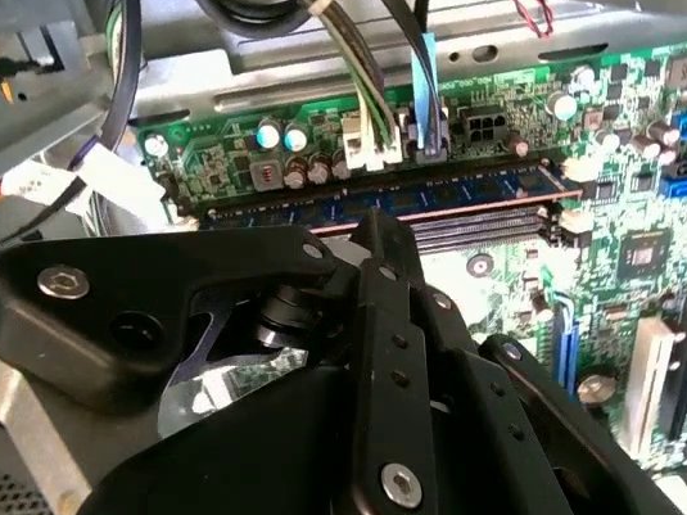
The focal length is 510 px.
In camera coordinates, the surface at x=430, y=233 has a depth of 20.3 centimeters.
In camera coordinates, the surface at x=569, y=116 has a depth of 17.7 centimeters.
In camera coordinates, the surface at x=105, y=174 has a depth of 16.4 centimeters.
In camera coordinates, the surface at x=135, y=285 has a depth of 7.7 centimeters.
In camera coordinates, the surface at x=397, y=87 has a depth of 18.4 centimeters.
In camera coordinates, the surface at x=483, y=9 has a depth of 18.0 centimeters.
